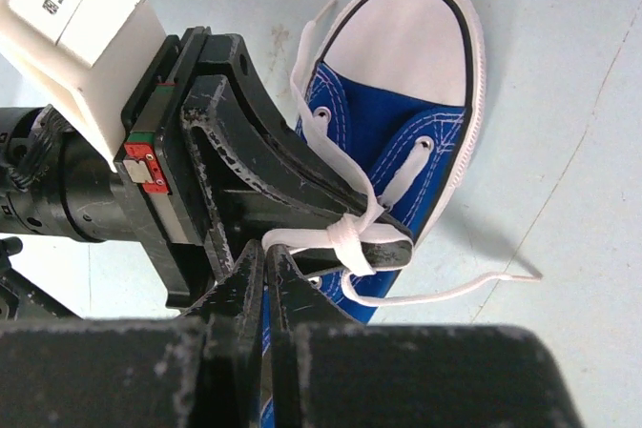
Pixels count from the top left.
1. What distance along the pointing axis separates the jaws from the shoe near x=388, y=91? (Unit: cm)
Close to 8 cm.
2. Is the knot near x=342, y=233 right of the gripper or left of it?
Right, I think.
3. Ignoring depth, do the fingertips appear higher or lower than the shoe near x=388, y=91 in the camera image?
In the camera image, the fingertips appear lower than the shoe near x=388, y=91.
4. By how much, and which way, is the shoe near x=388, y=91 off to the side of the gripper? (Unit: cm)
Approximately 6 cm right.
